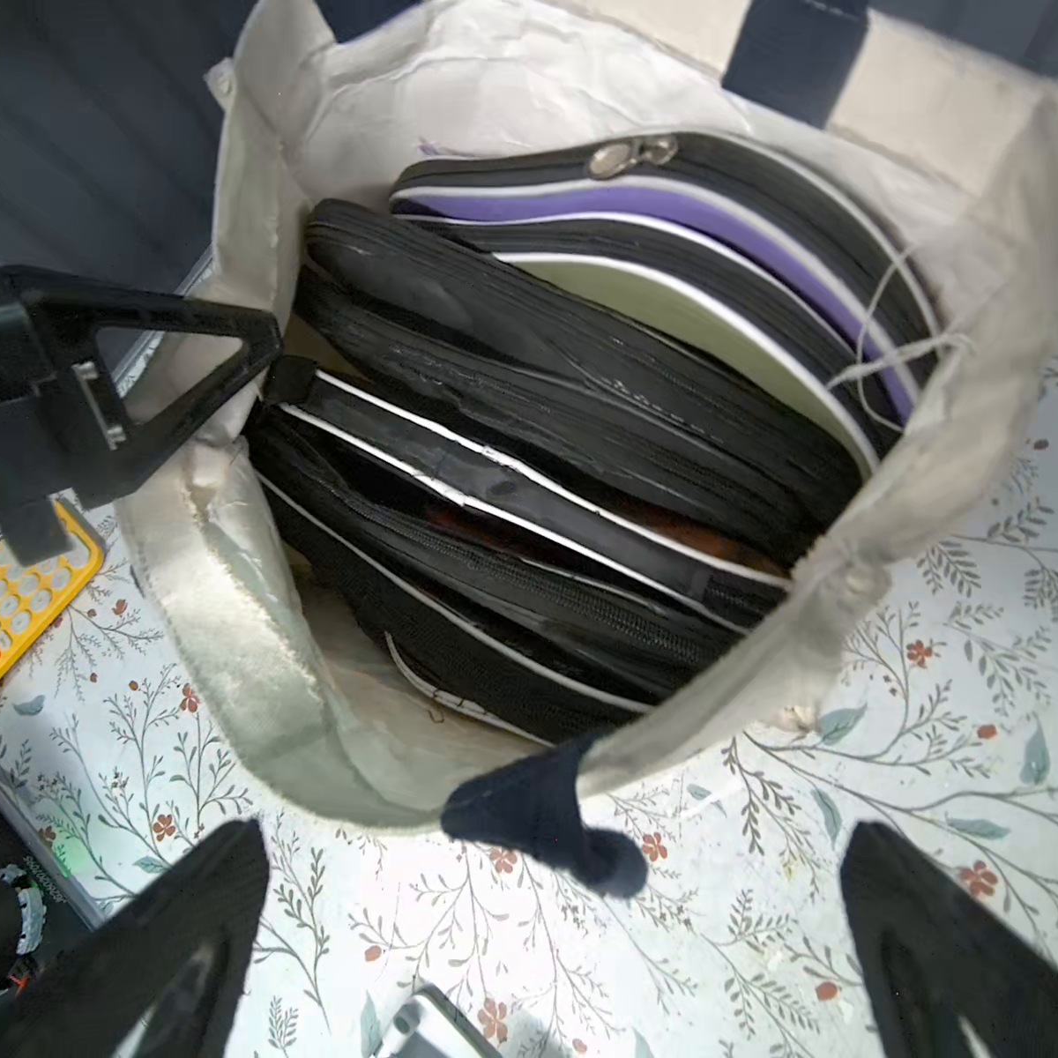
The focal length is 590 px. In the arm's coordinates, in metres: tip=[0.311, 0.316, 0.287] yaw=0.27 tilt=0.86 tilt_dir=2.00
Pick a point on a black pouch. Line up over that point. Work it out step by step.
Black pouch: pixel (613, 402)
Spot straight below the gripper: (652, 797)
Offset right in the picture ≈ 0.000 m
Offset up in the picture ≈ 0.135 m
Picture right, in the arm's axes = (cos(yaw), sin(yaw)) = (cos(0.27), sin(0.27)) = (0.964, 0.267)
Picture up, in the arm's axes = (-sin(yaw), cos(yaw)) = (-0.267, 0.964)
Move = offset right × picture right + offset up × picture up = 0.000 × (0.964, 0.267) + 0.135 × (-0.267, 0.964) = (-0.036, 0.130) m
New position = tip + move = (0.311, 0.316) + (-0.036, 0.130) = (0.275, 0.446) m
Distance to move = √((-0.036)² + 0.130²) = 0.135 m
Lined up to begin with (within 0.02 m)? 0.135 ≥ 0.02, so no
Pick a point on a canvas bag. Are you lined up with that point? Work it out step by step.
Canvas bag: pixel (942, 134)
Spot straight below the gripper: (652, 797)
Offset right in the picture ≈ 0.105 m
Offset up in the picture ≈ 0.176 m
Picture right, in the arm's axes = (cos(yaw), sin(yaw)) = (cos(0.27), sin(0.27)) = (0.964, 0.267)
Picture up, in the arm's axes = (-sin(yaw), cos(yaw)) = (-0.267, 0.964)
Move = offset right × picture right + offset up × picture up = 0.105 × (0.964, 0.267) + 0.176 × (-0.267, 0.964) = (0.054, 0.198) m
New position = tip + move = (0.311, 0.316) + (0.054, 0.198) = (0.365, 0.514) m
Distance to move = √(0.054² + 0.198²) = 0.205 m
Lined up (within 0.02 m)? 0.205 ≥ 0.02, so no
